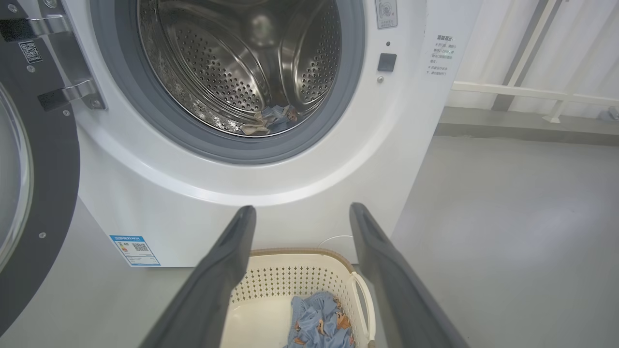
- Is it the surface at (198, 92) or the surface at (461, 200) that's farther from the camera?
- From the camera's viewpoint, the farther of the surface at (198, 92) and the surface at (461, 200) is the surface at (461, 200).
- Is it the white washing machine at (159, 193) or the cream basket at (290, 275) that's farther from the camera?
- From the camera's viewpoint, the farther of the white washing machine at (159, 193) and the cream basket at (290, 275) is the cream basket.
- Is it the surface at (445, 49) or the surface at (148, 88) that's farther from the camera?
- From the camera's viewpoint, the farther of the surface at (445, 49) and the surface at (148, 88) is the surface at (148, 88).
